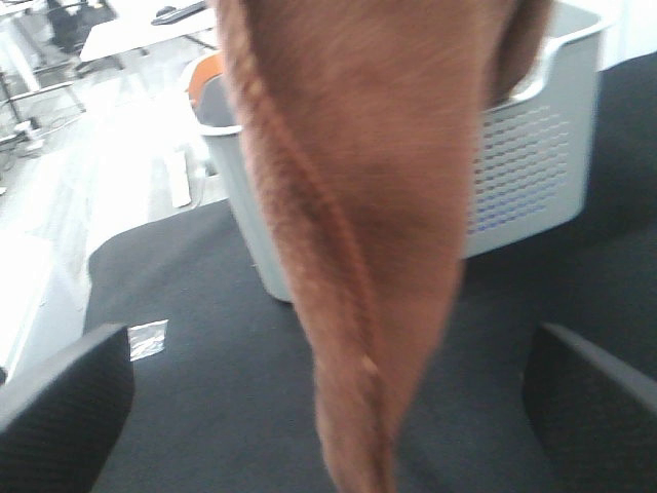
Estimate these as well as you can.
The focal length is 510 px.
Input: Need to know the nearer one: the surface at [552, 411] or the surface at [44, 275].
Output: surface at [552, 411]
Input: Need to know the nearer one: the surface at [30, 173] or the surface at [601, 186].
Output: surface at [601, 186]
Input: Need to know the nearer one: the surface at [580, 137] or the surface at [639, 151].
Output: surface at [580, 137]
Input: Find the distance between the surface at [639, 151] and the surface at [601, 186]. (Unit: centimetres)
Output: 6.4
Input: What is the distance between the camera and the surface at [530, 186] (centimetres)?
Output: 39.6
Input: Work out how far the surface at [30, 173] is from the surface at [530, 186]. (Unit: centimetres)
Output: 240.0
